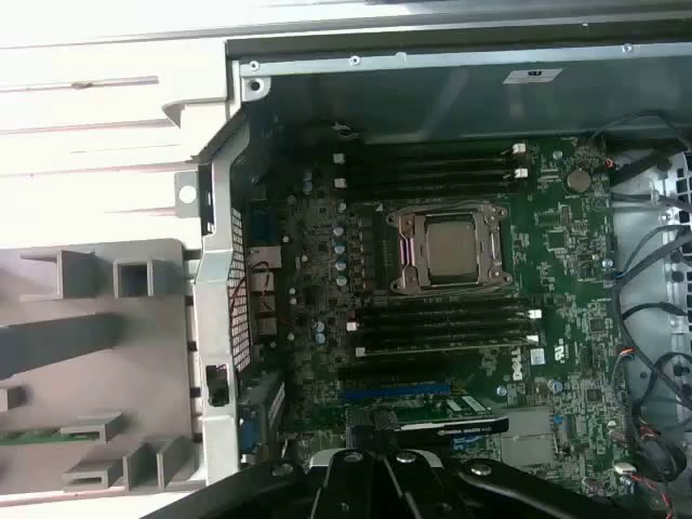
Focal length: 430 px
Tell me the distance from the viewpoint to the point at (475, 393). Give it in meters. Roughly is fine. 0.36 meters
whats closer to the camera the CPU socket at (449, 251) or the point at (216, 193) The point at (216, 193)
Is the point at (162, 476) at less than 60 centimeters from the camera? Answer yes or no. Yes
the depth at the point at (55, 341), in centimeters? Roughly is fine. 29 centimeters
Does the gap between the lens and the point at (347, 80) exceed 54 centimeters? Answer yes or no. No
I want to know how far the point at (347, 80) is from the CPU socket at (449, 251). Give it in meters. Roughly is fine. 0.16 meters
